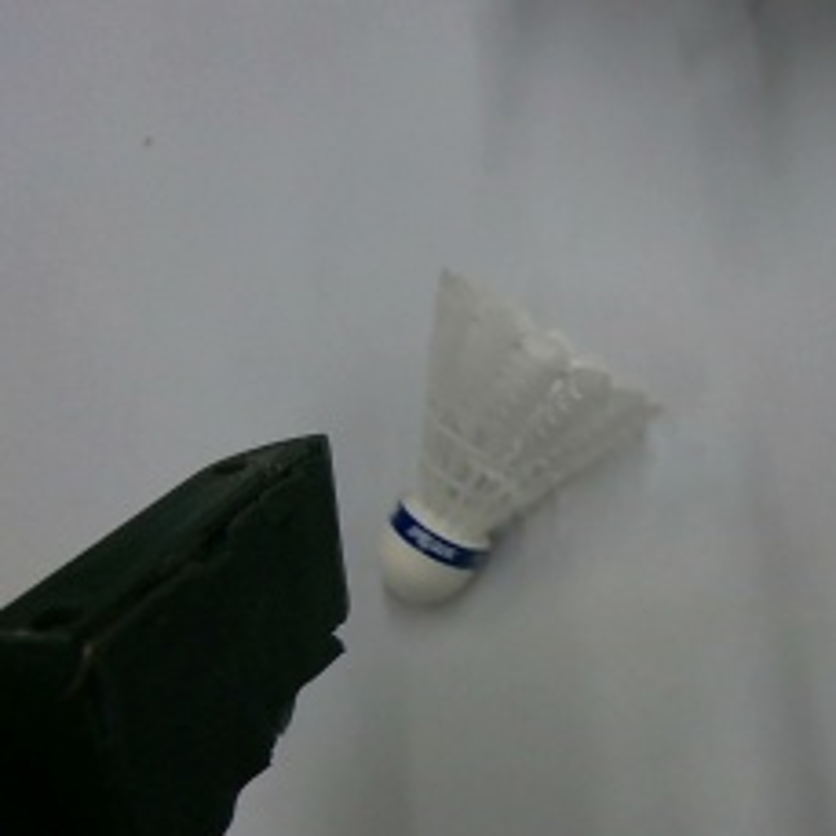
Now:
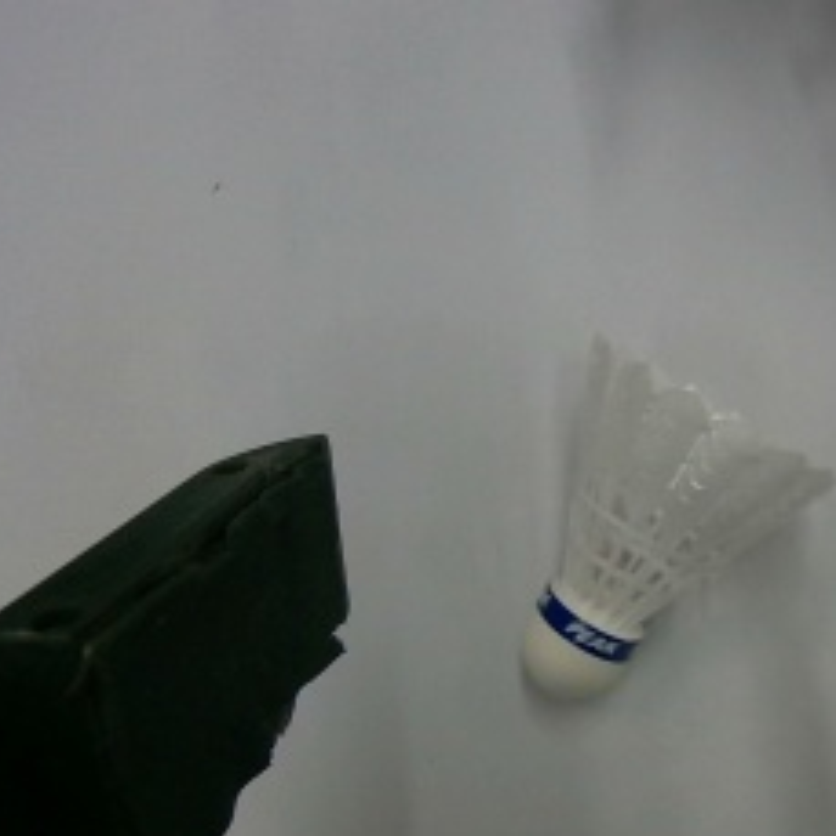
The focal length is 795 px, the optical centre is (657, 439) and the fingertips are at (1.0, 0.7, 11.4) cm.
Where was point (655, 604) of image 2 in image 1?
[497, 516]
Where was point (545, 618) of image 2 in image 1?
[397, 526]
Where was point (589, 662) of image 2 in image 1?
[433, 565]
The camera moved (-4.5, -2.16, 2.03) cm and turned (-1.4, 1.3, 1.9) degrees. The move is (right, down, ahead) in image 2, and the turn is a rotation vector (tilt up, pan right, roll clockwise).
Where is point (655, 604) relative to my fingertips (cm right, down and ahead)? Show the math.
Match in image 1: (497, 516)
Lens distortion: small
With the camera's turn undone = (497, 516) rotated by (1.4, -1.3, -1.9) degrees = (481, 502)
Parallax in x = 481 - 655 = -174 px
Pixels from centre = 481 - 657 = -176 px
Depth = (focal length · move right - pixels from centre · move ahead) / parallax = (795 · (-4.5) - (-176) · 2.03) / (-174) = (-3577.5 - (-357.28)) / (-174) = -3220.22 / (-174) = 18.5 cm
Right of the camera = (x - centre x) · depth / focal length = (655 - 657) · 18.5 / 795 = 0.0 cm
Down from the camera = (y - centre y) · depth / focal length = (604 - 439) · 18.5 / 795 = 3.8 cm
Offset = (right, down, depth) - fingertips = (0.0, 3.8, 18.5) - (1.0, 0.7, 11.4) = (-1.0, 3.1, 7.1) cm
Would the fingertips close on that exact spot? no
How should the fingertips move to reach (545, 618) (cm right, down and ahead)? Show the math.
Match in image 1: (397, 526)
Lens distortion: small
With the camera's turn undone = (397, 526) rotated by (1.4, -1.3, -1.9) degrees = (380, 516)
Parallax in x = 380 - 545 = -165 px
Pixels from centre = 380 - 657 = -277 px
Depth = (focal length · move right - pixels from centre · move ahead) / parallax = (795 · (-4.5) - (-277) · 2.03) / (-165) = (-3577.5 - (-562.31)) / (-165) = -3015.19 / (-165) = 18.3 cm
Right of the camera = (x - centre x) · depth / focal length = (545 - 657) · 18.3 / 795 = -2.6 cm
Down from the camera = (y - centre y) · depth / focal length = (618 - 439) · 18.3 / 795 = 4.1 cm
Offset = (right, down, depth) - fingertips = (-2.6, 4.1, 18.3) - (1.0, 0.7, 11.4) = (-3.6, 3.4, 6.9) cm
Would the fingertips close on that exact spot? no
